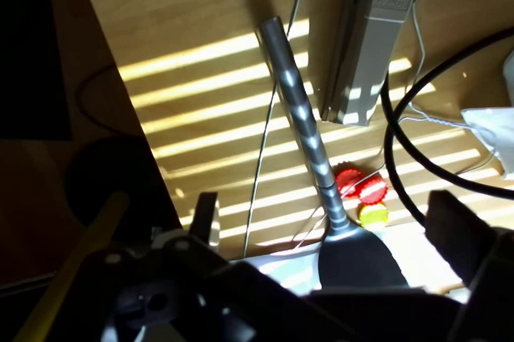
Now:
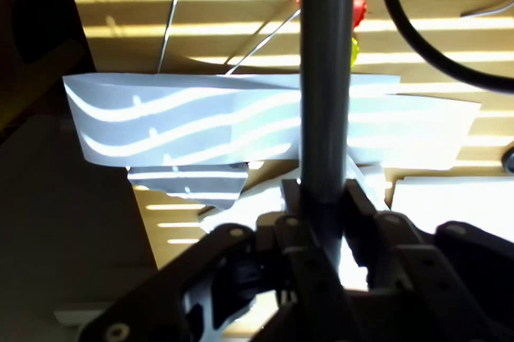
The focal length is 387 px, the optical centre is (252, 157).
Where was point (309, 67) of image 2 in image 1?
moved
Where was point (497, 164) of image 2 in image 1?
out of view
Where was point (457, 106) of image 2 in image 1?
hidden
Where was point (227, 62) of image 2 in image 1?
[293, 239]
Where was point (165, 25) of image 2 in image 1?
[246, 225]
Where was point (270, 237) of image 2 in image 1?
on the gripper
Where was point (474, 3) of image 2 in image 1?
[462, 165]
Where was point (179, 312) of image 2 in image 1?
on the gripper
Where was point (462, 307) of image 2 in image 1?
on the gripper
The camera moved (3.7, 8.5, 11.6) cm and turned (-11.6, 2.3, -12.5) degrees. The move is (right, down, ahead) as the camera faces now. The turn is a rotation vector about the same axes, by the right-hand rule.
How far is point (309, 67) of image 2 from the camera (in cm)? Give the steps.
Match in image 1: it moved, so can't triangulate
Estimated depth ~ 13.4 cm
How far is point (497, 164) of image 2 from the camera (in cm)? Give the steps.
Match in image 1: out of view, so can't triangulate
Estimated depth ~ 36.1 cm
